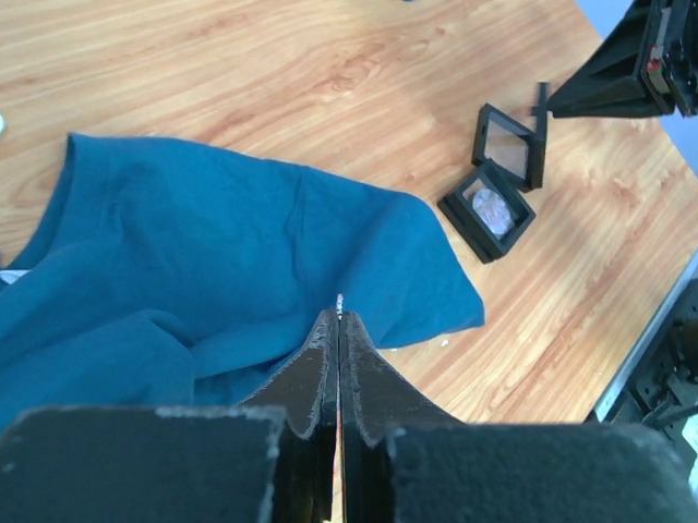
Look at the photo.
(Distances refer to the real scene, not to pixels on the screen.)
Query: I'd like to know the distance between point (40, 61) and point (532, 274). A rough figure will do.
Result: 41 cm.
Query: is point (31, 229) behind point (538, 84) depth-wise
Return a boolean.
Result: False
Query: What's the depth to point (532, 274)? A rough figure will do.
Result: 43 cm.
Query: Please tell me the depth of point (661, 169) as seen from the camera. A rough figure will do.
Result: 59 cm.
